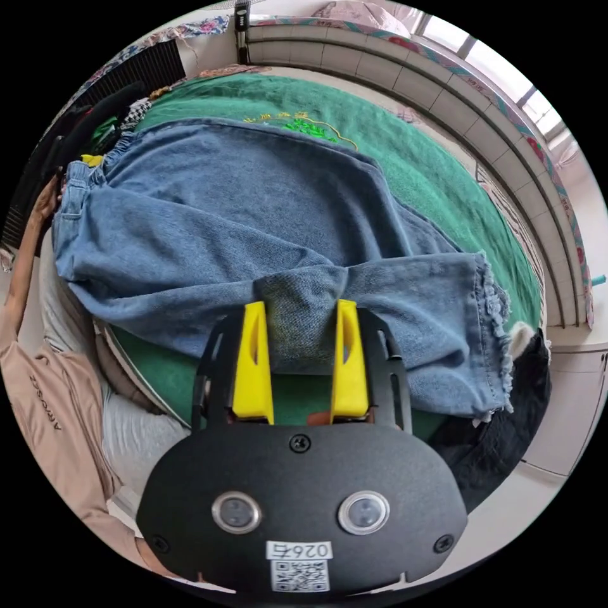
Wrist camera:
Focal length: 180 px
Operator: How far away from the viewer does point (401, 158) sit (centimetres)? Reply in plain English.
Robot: About 35.4 cm.
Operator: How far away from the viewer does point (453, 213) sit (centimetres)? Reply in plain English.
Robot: About 35.0 cm.
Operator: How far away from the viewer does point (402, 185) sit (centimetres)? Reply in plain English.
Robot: About 33.1 cm.
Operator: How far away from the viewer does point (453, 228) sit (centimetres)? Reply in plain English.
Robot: About 34.2 cm.
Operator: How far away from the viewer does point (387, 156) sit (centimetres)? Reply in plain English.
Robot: About 34.6 cm.
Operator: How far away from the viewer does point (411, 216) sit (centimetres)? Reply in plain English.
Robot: About 31.2 cm.
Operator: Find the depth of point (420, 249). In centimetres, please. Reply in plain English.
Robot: Approximately 30.7 cm.
